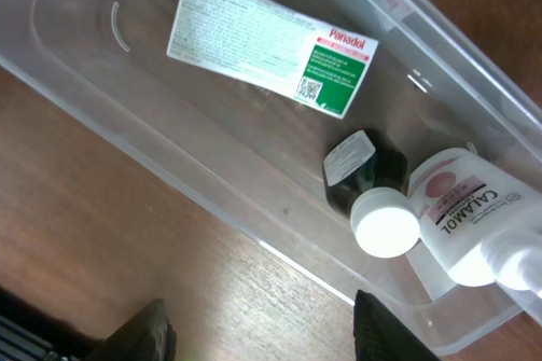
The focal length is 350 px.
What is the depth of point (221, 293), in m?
0.33
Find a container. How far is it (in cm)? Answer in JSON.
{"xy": [231, 141], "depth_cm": 27.4}
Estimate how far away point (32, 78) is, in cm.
17.1
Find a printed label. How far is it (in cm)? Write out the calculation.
Position in the image: (355, 149)
Endpoints: (325, 174), (368, 140)
Size in the image = √((368 − 325)² + (174 − 140)²) = 55 px
Physical size ≈ 3.4 cm
Depth = focal length × physical size ÷ size in the image = 350 × 3.4 ÷ 55 = 21.6 cm
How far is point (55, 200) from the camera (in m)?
0.31
